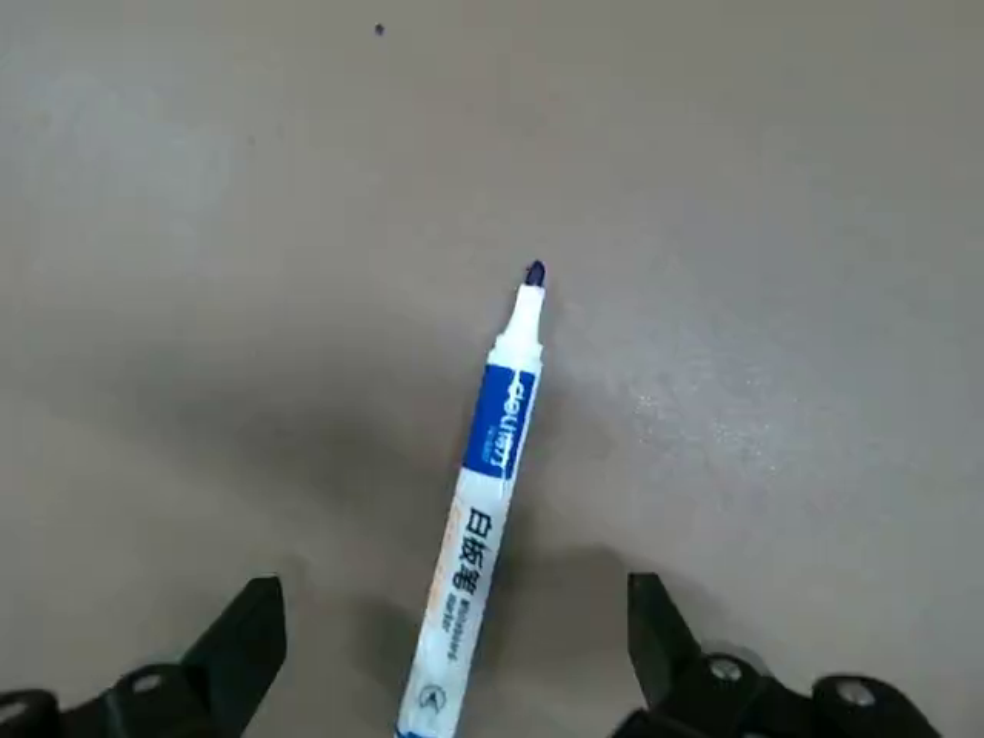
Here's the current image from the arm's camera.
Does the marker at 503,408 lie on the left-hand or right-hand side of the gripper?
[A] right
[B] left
[A] right
